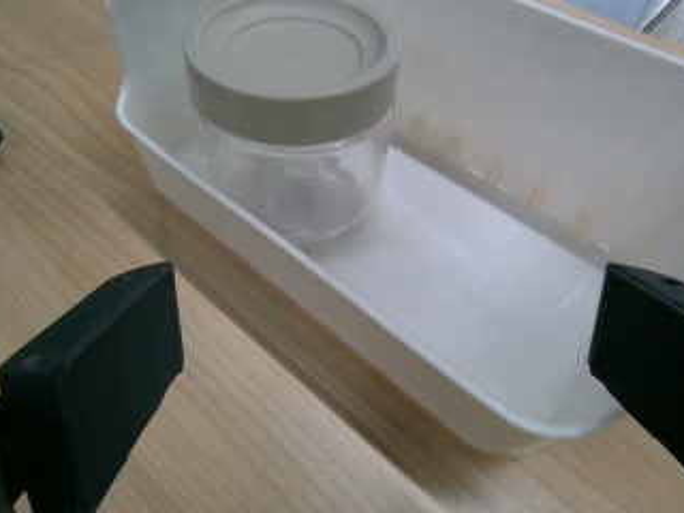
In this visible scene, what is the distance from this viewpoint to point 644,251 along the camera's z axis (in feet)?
0.679

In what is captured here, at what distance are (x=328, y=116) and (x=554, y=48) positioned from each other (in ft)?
0.372

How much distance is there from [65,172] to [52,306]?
87 mm

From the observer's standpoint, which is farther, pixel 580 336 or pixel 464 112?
pixel 464 112

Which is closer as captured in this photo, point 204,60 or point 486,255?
point 204,60

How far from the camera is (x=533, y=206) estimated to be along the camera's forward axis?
9.35 inches

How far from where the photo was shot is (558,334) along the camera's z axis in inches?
7.90

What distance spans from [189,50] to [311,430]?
14.3 cm

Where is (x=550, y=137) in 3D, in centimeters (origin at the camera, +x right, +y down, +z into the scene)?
(9.7, -5.5, 21.6)

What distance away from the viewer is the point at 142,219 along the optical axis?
231 mm

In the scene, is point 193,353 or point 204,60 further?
point 193,353

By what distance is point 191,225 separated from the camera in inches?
9.06

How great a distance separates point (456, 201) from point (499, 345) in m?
0.083

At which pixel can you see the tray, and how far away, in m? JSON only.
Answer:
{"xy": [642, 140], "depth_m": 0.190}

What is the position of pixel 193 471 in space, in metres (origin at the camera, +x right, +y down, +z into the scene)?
(-0.052, 0.075, 0.162)

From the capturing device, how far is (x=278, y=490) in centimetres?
16.0

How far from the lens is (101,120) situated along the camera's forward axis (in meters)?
0.276

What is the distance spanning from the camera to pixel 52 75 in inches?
11.87
